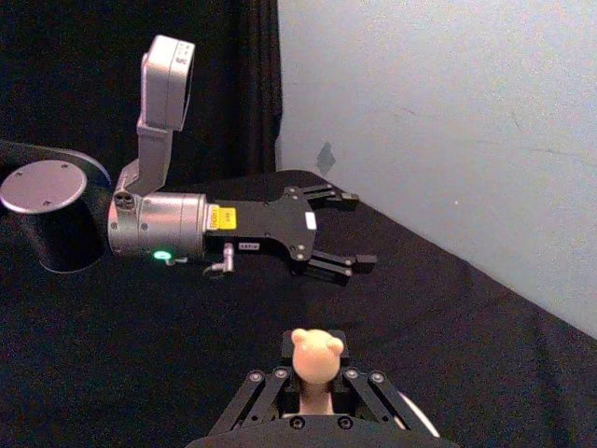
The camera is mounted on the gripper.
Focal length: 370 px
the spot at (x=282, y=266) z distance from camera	49.9 cm.
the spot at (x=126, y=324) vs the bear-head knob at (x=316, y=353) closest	The bear-head knob at (x=316, y=353).
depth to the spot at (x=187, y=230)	30.3 cm.
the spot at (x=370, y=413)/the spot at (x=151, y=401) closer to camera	The spot at (x=370, y=413).
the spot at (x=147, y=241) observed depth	29.8 cm.
